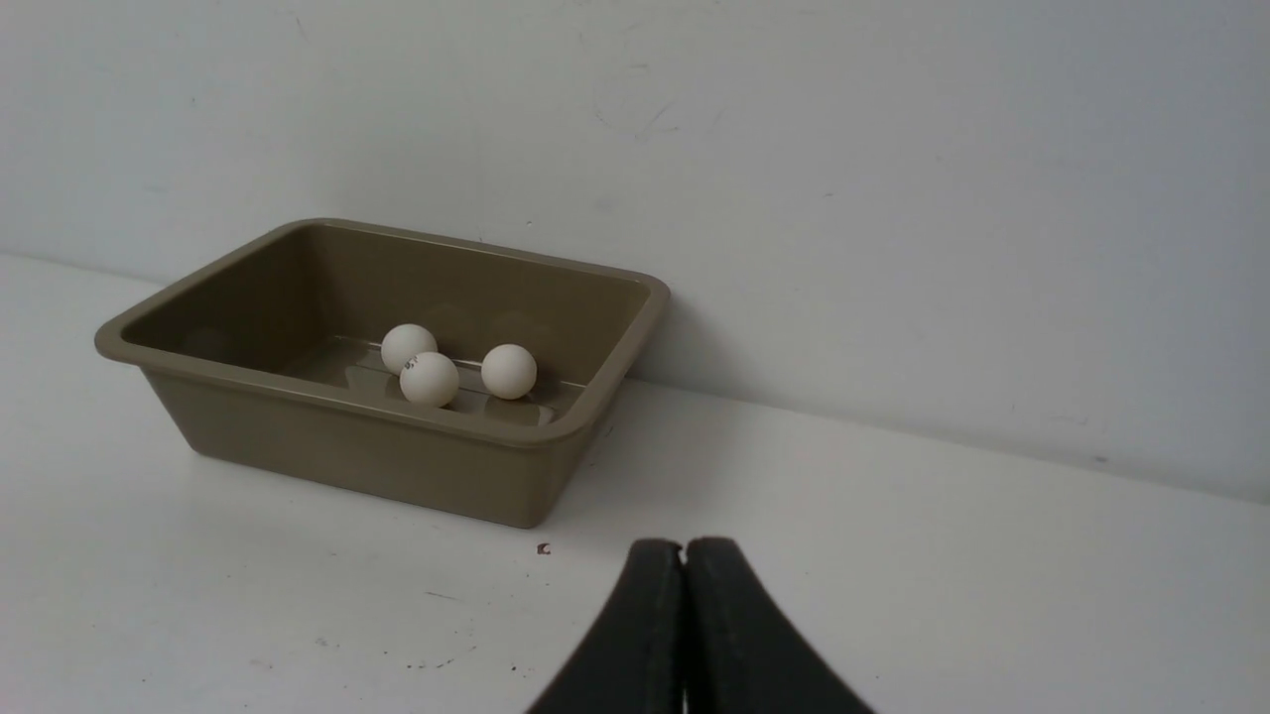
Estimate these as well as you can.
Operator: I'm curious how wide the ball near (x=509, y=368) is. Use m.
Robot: 0.039
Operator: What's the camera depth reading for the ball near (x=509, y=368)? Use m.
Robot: 0.647
